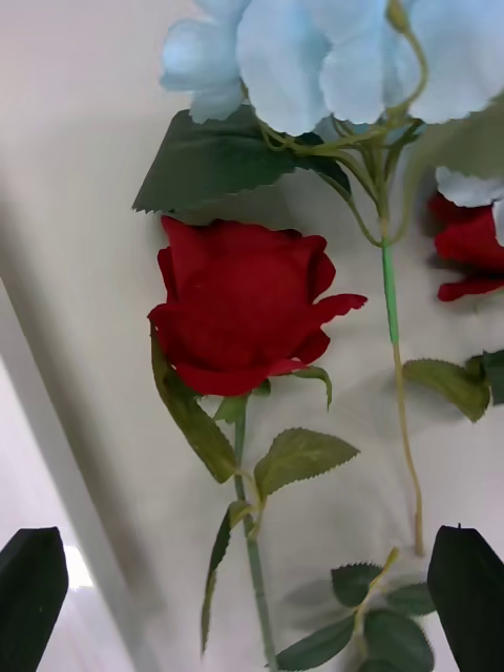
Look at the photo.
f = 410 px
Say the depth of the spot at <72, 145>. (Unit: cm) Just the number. 19.1
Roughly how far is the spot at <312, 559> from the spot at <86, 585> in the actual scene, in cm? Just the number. 12.4
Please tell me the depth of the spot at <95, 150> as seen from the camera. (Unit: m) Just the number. 0.193
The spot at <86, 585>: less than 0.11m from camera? nope
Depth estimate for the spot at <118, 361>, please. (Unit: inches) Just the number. 8.1
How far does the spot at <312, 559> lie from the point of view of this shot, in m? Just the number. 0.241
